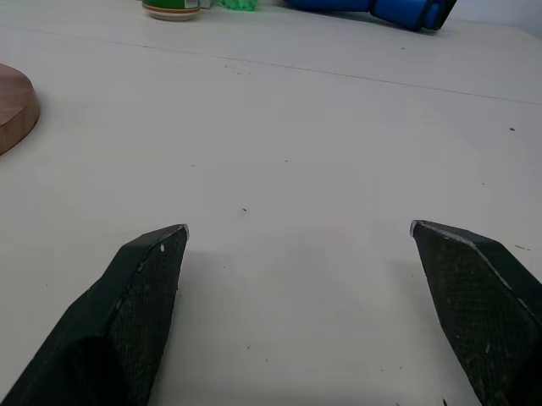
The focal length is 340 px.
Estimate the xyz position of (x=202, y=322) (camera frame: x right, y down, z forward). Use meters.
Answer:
(-0.018, 0.034, 0.094)

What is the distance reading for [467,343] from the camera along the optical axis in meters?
0.074

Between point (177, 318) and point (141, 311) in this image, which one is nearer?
point (141, 311)

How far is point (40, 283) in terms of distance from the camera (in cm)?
9.7

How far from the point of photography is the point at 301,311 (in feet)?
0.326

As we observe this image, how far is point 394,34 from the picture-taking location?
390 millimetres

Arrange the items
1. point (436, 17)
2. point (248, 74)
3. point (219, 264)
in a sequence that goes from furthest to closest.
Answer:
1. point (436, 17)
2. point (248, 74)
3. point (219, 264)

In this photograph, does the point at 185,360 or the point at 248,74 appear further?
the point at 248,74

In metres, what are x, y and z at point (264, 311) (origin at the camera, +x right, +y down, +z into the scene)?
(-0.001, 0.032, 0.098)

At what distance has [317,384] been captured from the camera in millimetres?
85

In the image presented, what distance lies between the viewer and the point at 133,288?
64 mm

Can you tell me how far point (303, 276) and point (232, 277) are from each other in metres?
0.023

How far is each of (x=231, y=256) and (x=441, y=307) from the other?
0.206 feet

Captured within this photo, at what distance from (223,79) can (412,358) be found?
19.8cm

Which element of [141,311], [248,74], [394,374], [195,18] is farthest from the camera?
[195,18]

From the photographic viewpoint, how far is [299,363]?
0.088 m

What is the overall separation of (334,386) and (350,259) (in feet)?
0.136

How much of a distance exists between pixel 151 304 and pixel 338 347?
0.172ft

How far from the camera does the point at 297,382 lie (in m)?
0.085

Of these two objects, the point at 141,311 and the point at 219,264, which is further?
the point at 219,264

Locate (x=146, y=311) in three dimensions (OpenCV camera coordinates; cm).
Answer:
(-2.5, 2.3, 7.0)

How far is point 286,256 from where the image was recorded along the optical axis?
4.44 inches
